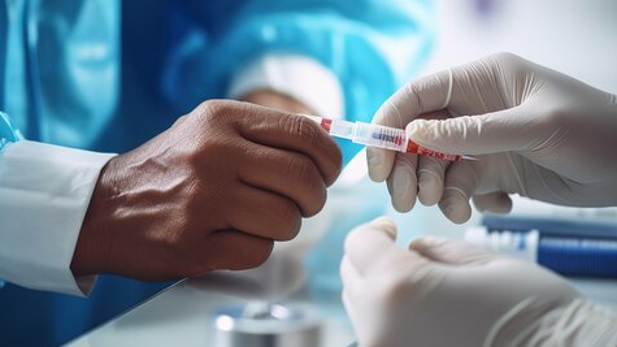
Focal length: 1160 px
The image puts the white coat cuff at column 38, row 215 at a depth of 0.554 m.
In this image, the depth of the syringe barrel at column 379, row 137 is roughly 0.562 m.
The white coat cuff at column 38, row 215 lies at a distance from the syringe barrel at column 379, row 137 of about 0.169 m.
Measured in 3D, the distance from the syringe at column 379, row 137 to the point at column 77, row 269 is 0.160 m.
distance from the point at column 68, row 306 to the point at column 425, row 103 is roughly 0.287 m
